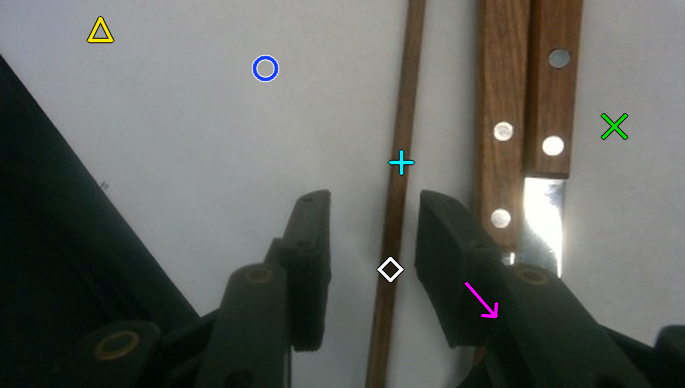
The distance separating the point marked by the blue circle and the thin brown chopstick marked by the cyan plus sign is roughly 6.0 centimeters.
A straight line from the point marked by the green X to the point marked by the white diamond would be 8.8 centimeters long.
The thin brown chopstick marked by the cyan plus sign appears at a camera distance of 12.2 centimeters.
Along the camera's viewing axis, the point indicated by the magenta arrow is 6.7 centimeters out.
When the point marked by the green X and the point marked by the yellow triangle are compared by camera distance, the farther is the point marked by the yellow triangle.
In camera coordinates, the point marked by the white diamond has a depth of 12.3 centimeters.
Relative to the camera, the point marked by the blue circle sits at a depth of 12.9 centimeters.
